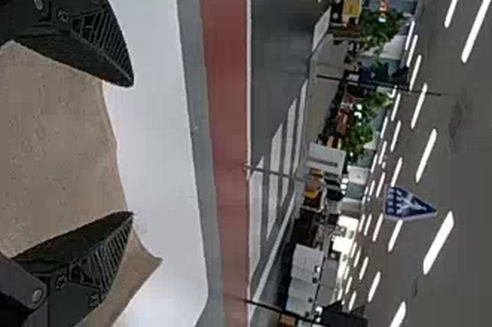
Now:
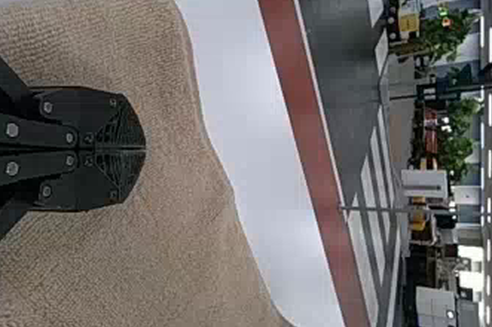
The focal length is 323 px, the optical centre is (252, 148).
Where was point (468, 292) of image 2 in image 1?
[338, 254]
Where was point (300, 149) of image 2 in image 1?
[219, 105]
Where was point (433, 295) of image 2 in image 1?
[308, 252]
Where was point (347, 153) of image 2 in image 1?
[263, 118]
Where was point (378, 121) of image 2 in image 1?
[300, 93]
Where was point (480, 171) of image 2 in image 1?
[374, 157]
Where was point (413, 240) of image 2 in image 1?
[304, 205]
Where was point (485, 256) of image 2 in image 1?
[357, 227]
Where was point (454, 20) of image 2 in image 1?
[389, 18]
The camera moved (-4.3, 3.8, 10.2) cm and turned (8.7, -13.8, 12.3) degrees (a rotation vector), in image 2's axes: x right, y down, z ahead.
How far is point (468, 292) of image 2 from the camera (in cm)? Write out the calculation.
In image 1: (338, 254)
Lens distortion: small
Without the rotation = (338, 254) rotated by (-8.7, 13.8, -12.3) degrees = (469, 293)
Disparity in x = 469 - 468 = 1 px, too small to triangulate
Estimated depth ≈ 970.4 cm
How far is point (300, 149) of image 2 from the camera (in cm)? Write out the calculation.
In image 1: (219, 105)
Lens distortion: small
Without the rotation = (219, 105) rotated by (-8.7, 13.8, -12.3) degrees = (294, 154)
Disparity in x = 294 - 300 = -6 px, too small to triangulate
Estimated depth ≈ 262.8 cm
